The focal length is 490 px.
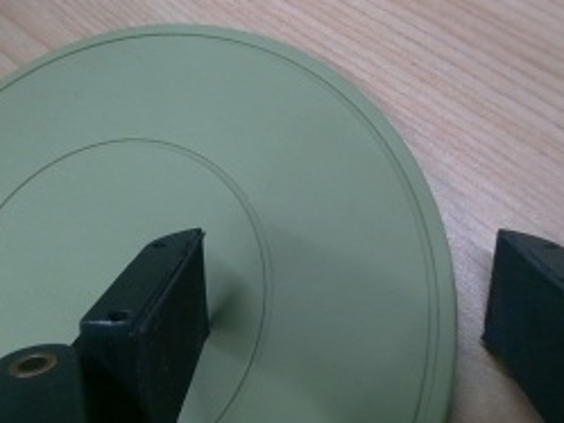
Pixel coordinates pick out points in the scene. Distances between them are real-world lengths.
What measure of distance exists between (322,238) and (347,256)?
0.035 feet

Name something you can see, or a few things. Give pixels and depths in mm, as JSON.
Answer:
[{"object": "top plate", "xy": [105, 195], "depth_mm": 113}]

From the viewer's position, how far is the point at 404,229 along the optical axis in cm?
10.4

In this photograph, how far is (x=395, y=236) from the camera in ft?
0.341

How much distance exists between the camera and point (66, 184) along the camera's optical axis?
0.117 meters

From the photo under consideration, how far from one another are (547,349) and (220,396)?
0.056m

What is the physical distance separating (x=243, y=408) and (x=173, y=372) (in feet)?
0.063

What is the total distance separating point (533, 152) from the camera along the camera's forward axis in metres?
0.113

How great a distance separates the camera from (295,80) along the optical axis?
0.126 m

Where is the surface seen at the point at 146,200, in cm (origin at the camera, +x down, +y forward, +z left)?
(-0.2, 10.8, 2.9)

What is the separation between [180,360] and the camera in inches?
3.06

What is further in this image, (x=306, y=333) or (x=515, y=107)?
(x=515, y=107)

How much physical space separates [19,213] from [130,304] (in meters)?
0.065

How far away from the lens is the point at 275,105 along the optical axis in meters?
0.125

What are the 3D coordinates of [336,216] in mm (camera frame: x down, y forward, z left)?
(1, 111, -12)

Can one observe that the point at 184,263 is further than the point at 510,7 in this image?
No

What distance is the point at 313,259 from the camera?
96mm
